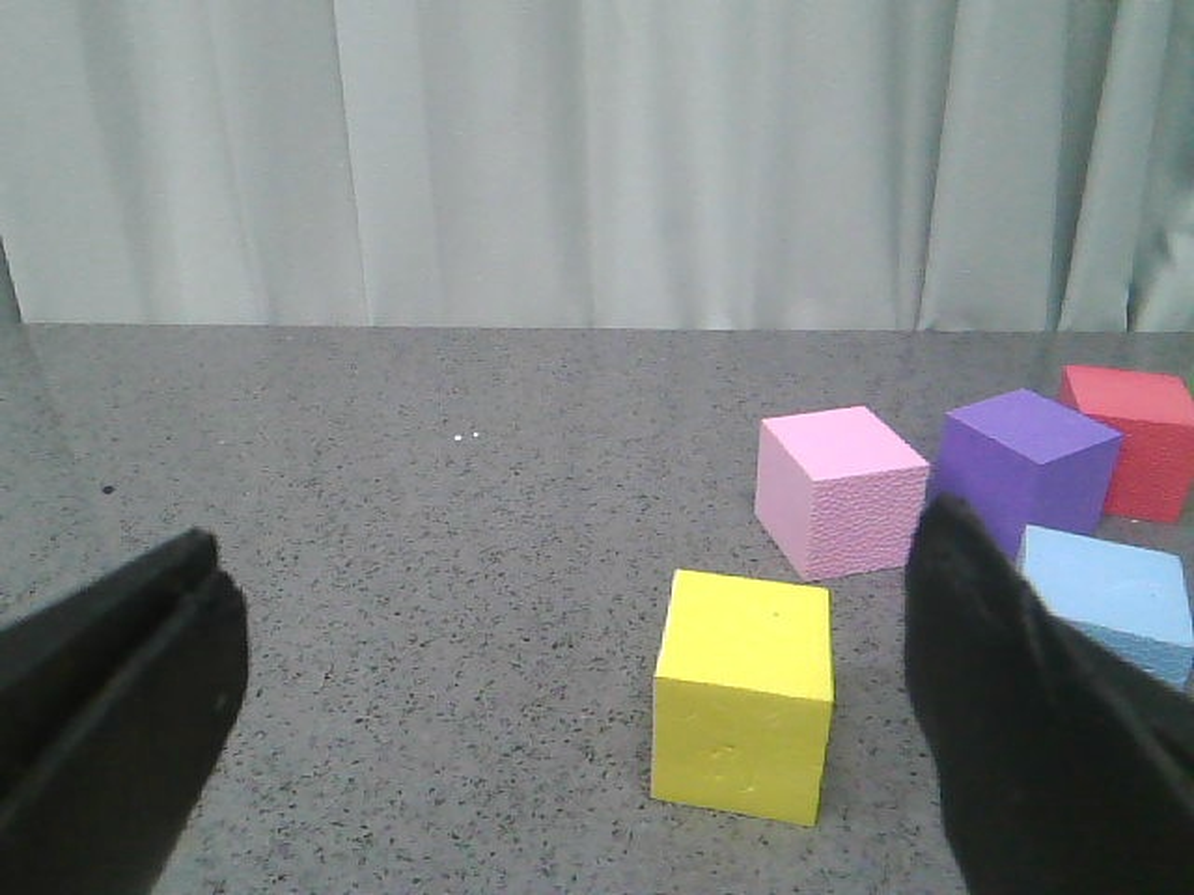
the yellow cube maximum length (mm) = 83
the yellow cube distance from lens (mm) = 318
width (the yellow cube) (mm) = 59
